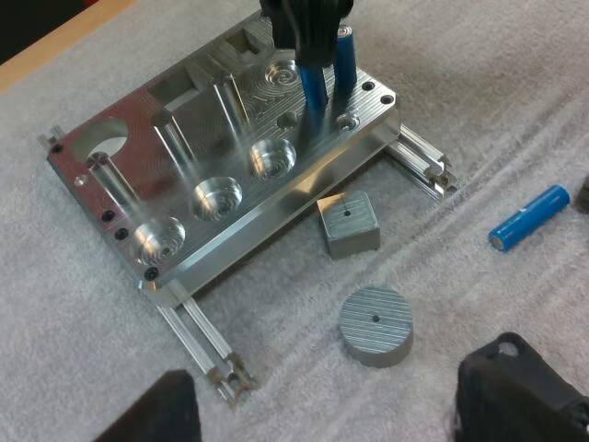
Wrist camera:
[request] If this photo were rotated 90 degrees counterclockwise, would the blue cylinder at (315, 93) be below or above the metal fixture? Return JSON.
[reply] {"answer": "above"}
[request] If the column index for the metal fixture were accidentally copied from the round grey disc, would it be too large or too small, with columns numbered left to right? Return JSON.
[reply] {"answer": "too large"}
